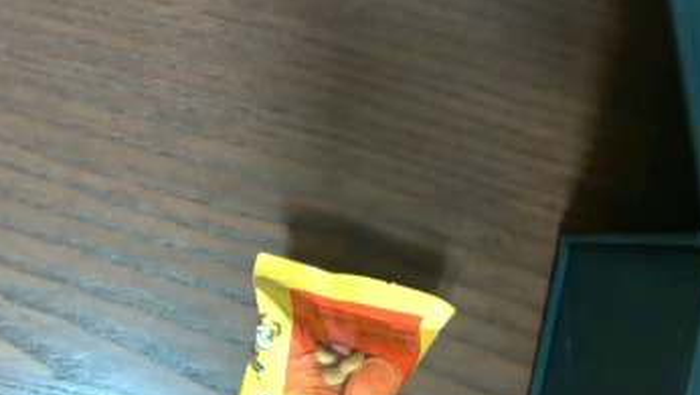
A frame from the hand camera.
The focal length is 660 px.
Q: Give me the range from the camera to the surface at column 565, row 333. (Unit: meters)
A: around 0.228 m
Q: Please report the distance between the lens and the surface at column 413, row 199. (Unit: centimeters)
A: around 23.8 cm
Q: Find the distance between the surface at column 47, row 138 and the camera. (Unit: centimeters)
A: around 22.5 cm
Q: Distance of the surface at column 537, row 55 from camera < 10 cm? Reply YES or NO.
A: NO
